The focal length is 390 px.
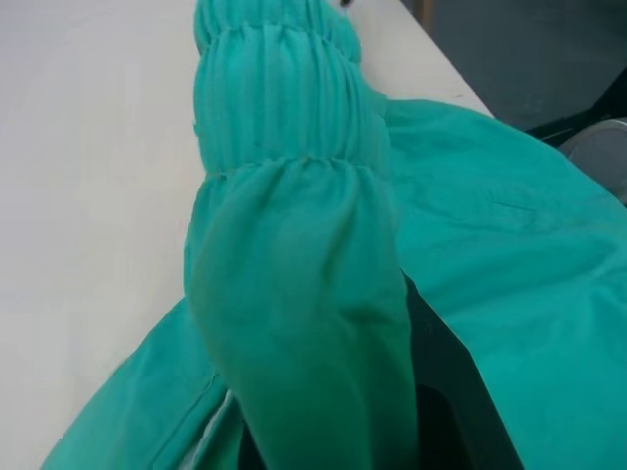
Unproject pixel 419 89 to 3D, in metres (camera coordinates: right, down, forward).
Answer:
(0.068, -0.096, 0.243)

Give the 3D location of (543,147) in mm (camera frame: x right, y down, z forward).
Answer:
(124, -50, 205)

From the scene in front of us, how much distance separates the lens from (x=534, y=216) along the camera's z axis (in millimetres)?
184

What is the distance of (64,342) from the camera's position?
201mm

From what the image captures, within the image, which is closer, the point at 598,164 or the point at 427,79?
the point at 427,79

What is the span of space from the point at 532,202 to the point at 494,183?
0.79 inches

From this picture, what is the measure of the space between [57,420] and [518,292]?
222mm

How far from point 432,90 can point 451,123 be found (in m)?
0.044

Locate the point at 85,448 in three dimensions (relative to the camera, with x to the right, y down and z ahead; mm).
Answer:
(-86, 80, 143)

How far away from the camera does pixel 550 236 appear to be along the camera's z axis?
0.579ft

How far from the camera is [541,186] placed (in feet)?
0.631

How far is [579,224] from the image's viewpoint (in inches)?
7.02

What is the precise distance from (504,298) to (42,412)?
0.223 meters

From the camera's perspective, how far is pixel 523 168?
19.8cm

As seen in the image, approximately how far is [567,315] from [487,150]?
0.302 feet

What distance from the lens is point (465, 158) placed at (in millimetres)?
204

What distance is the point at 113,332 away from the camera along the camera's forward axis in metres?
0.200

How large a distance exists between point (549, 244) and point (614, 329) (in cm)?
4.4

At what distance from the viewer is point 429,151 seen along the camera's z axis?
20.7 centimetres
